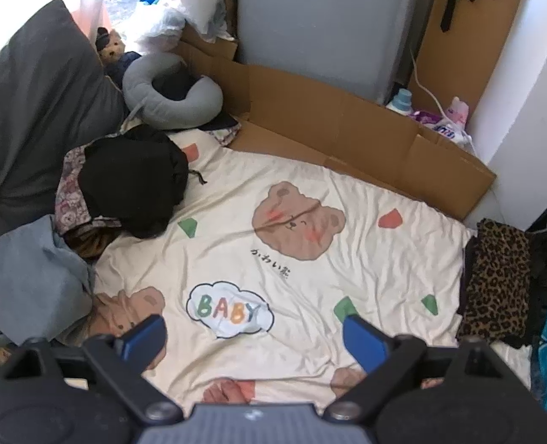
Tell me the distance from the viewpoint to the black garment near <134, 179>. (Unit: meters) approx. 0.627 m
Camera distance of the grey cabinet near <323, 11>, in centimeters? approx. 63.9 cm
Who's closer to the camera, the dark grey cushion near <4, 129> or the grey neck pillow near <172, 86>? the dark grey cushion
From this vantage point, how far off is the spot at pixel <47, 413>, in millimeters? approx. 46 mm
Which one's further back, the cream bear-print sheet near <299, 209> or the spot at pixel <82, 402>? the cream bear-print sheet near <299, 209>
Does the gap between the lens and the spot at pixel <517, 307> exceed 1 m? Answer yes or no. no
